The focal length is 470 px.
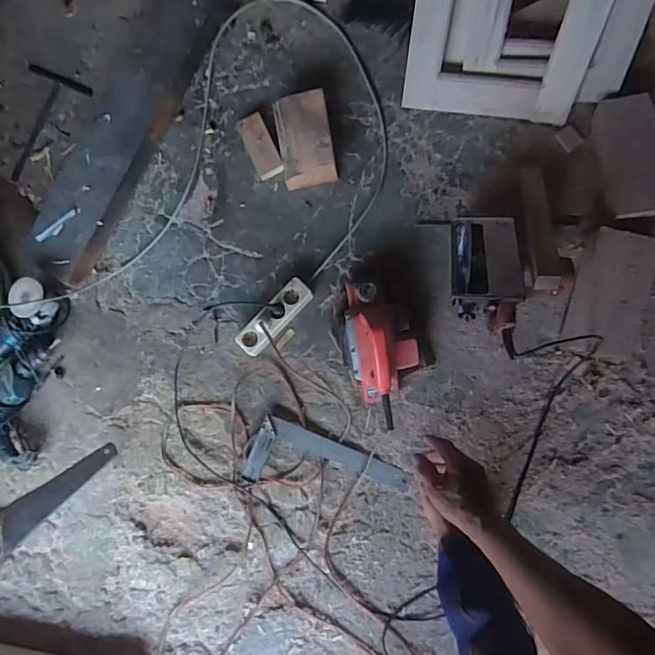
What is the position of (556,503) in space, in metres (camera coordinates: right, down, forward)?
(0.477, 0.371, 0.962)

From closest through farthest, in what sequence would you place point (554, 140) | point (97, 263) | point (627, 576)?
point (627, 576), point (554, 140), point (97, 263)

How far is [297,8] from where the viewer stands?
3.880ft

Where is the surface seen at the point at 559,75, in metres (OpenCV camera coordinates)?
(0.461, -0.496, 0.993)

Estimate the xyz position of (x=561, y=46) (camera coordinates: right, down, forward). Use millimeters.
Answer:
(449, -533, 960)

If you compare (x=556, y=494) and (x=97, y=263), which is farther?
(x=97, y=263)

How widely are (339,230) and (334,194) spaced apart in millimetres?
86

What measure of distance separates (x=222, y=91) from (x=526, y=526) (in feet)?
3.98

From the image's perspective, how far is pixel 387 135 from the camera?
3.649ft

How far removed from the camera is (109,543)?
1081mm

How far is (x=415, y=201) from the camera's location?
108.3 cm

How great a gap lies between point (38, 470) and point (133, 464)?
244 millimetres

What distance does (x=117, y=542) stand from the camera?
1.08 meters

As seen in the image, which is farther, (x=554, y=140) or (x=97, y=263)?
(x=97, y=263)

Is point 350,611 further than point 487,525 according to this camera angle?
Yes

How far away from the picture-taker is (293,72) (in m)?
1.16

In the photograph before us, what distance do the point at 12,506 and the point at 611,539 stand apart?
1380 mm

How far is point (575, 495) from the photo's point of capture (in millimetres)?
959

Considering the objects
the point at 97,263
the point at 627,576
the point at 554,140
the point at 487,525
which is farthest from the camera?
the point at 97,263

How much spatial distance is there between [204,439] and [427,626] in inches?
25.40

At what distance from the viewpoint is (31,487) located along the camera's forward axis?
1114 mm

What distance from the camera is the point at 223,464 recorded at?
1.07 meters

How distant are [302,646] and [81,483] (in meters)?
0.66
